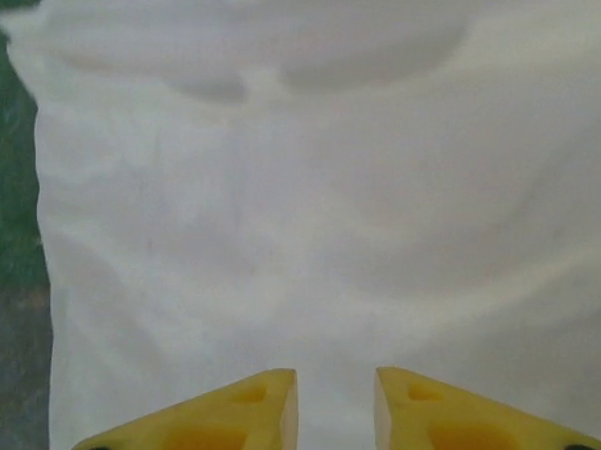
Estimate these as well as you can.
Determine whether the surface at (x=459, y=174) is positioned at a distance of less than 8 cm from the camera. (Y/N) N
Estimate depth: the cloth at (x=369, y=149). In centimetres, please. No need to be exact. Approximately 15 cm
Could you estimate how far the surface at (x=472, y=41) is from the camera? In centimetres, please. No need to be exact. Approximately 13 cm
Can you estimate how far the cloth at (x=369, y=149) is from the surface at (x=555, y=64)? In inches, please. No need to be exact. Approximately 2 in
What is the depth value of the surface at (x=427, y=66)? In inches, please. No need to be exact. Approximately 5 in
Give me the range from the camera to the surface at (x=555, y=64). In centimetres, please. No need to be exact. Approximately 12 cm
